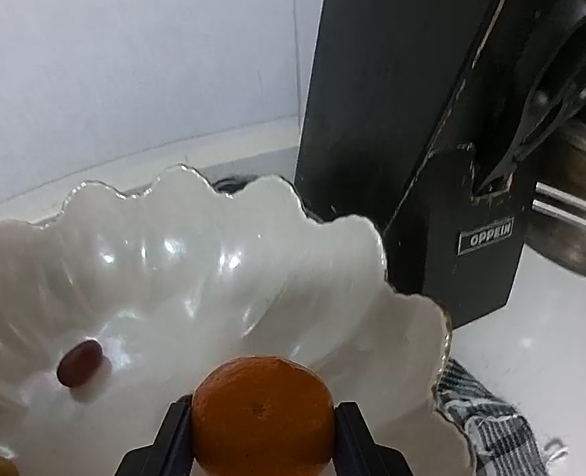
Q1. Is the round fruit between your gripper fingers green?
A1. No, the round fruit between your gripper fingers is orange.

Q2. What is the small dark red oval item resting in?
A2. The scalloped bowl

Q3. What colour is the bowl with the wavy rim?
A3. The bowl is white.

Q4. Say whether the spot at pixel (133, 40) sits closer to the lens than the spot at pixel (493, 142) does. Return JSON.
A4. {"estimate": false}

Q5. Are the camera and the black knife block at (399, 122) separated by more than 0.08 meters? Return JSON.
A5. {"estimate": true}

Q6. How far off is the orange at (262, 425) from the spot at pixel (214, 319) (m)? Return JSON.
A6. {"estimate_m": 0.137}

Q7. From this vantage point, how far off is the orange at (262, 425) (m)? Return JSON.
A7. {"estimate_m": 0.100}

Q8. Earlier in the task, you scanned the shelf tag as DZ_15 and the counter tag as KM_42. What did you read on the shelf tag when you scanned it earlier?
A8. DZ_15

